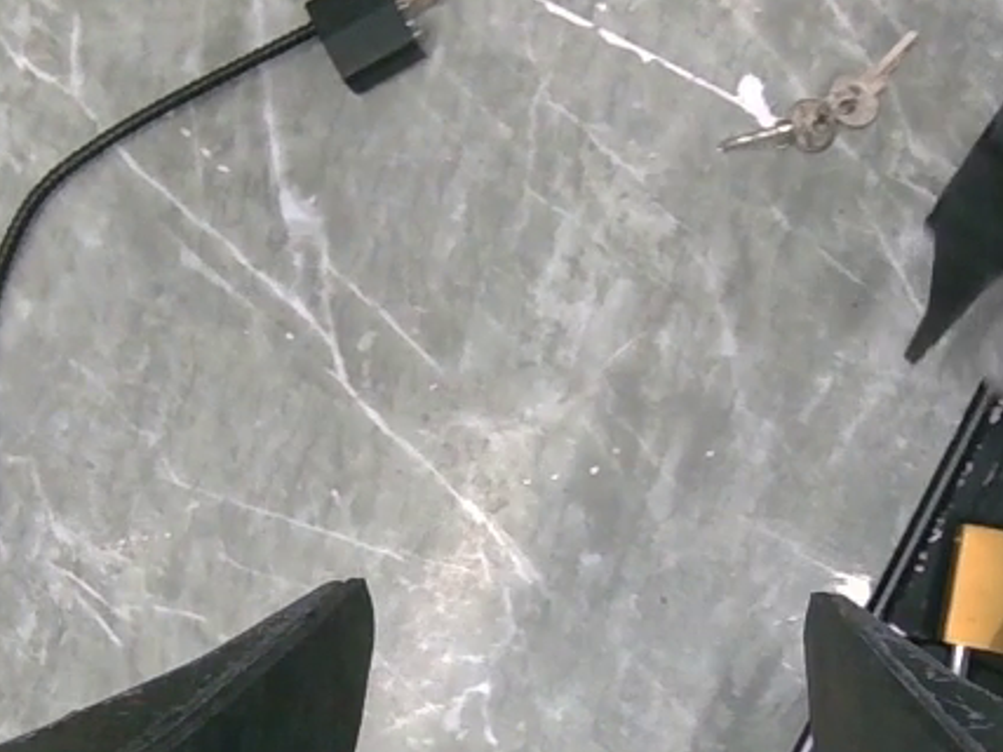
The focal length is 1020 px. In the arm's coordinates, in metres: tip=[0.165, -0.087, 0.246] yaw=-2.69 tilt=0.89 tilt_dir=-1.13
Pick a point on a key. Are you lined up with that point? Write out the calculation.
Key: at (856, 88)
Spot straight below the gripper: (607, 537)
Error right in the picture ~ 0.092 m
Error up in the picture ~ 0.171 m
Picture right, in the arm's axes = (cos(yaw), sin(yaw)) = (cos(-2.69), sin(-2.69)) = (-0.900, -0.436)
Picture up, in the arm's axes = (-sin(yaw), cos(yaw)) = (0.436, -0.900)
Move = error right * picture right + error up * picture up = 0.092 * (-0.900, -0.436) + 0.171 * (0.436, -0.900) = (-0.008, -0.194) m
New position = tip + move = (0.165, -0.087) + (-0.008, -0.194) = (0.157, -0.281) m
Distance to move = sqrt((-0.008)**2 + (-0.194)**2) = 0.194 m
Lined up (within 0.02 m)? 0.194 >= 0.02, so no
